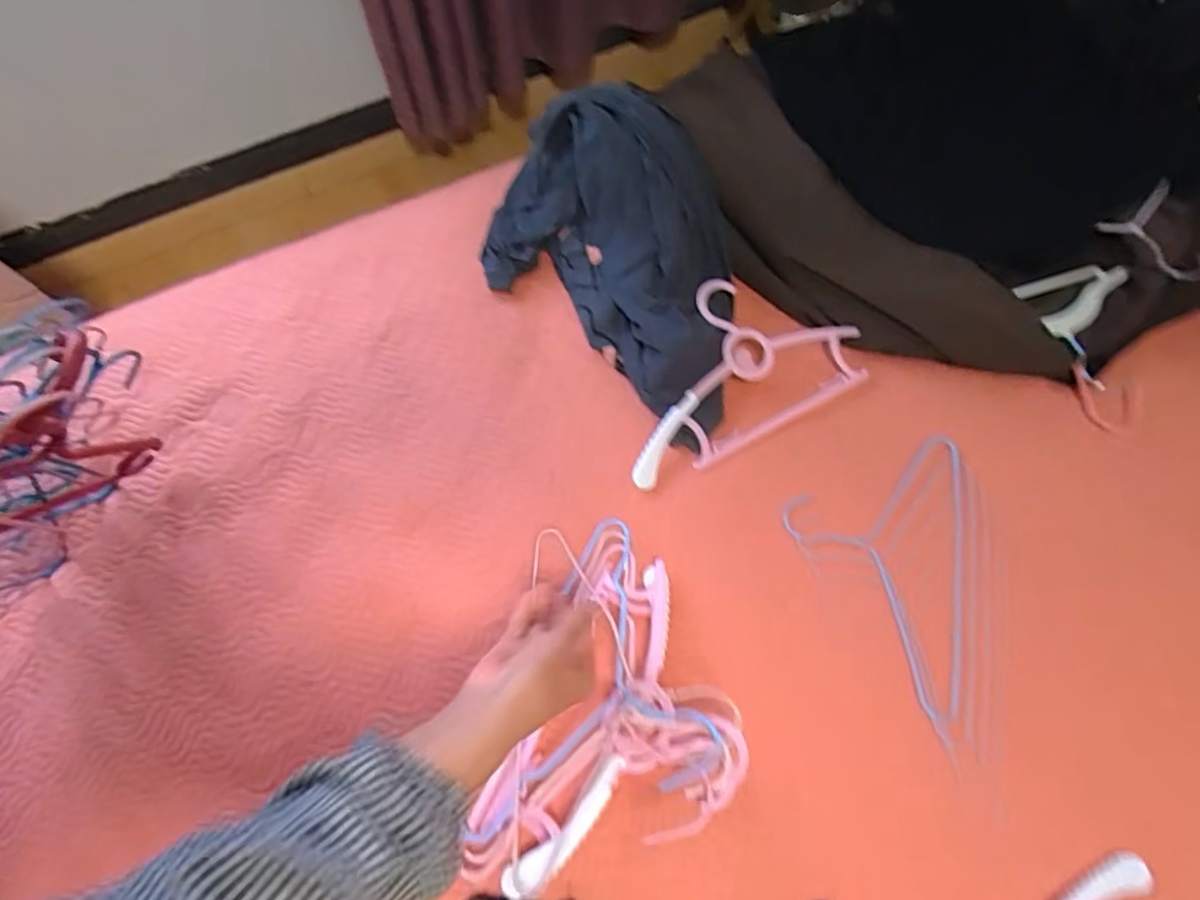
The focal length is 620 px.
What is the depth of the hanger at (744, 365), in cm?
67.1
